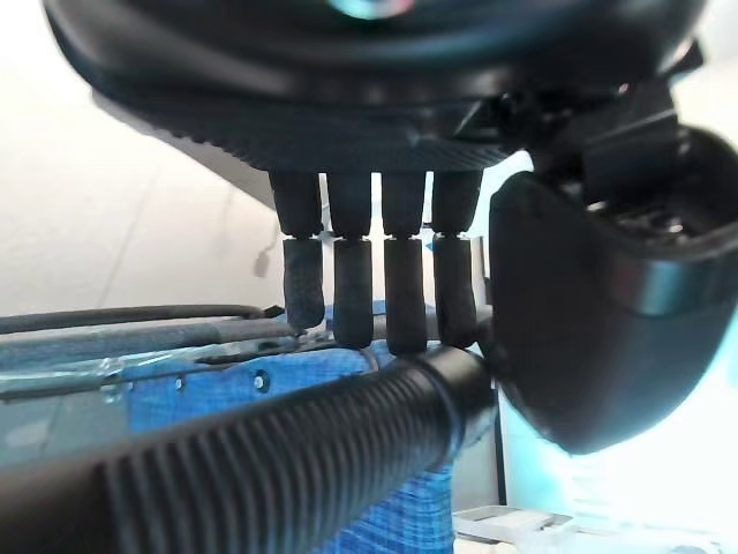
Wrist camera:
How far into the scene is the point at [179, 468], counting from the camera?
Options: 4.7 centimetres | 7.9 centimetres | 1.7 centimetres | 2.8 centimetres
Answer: 4.7 centimetres
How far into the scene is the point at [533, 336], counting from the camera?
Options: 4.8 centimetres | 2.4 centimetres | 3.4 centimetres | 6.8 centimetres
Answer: 6.8 centimetres
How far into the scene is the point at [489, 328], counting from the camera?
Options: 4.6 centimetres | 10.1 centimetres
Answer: 10.1 centimetres
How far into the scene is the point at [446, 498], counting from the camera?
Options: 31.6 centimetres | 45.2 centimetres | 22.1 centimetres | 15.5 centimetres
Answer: 15.5 centimetres
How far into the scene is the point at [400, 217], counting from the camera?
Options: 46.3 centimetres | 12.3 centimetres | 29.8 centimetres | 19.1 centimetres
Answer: 12.3 centimetres
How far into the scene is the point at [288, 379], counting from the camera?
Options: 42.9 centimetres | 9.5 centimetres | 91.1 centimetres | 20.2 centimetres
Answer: 20.2 centimetres
